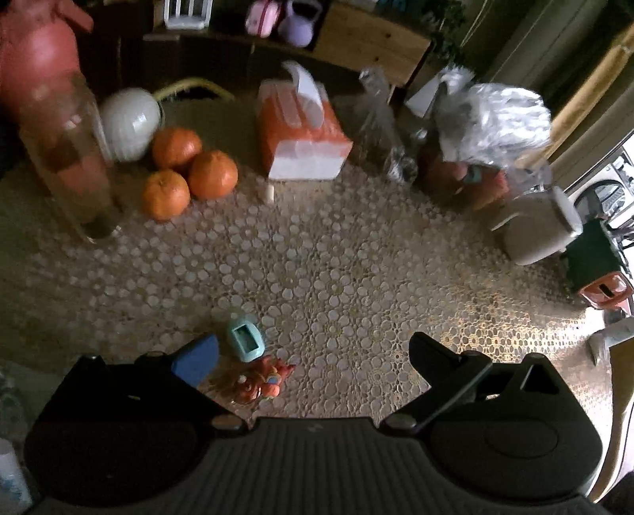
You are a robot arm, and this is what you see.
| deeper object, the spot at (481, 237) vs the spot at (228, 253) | spot at (481, 237) |
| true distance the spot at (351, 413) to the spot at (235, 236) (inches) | 8.4 |
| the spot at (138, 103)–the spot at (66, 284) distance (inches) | 8.2 |
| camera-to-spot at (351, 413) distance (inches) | 10.2 |
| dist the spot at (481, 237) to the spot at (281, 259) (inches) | 12.8 |
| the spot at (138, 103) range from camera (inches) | 9.8 |
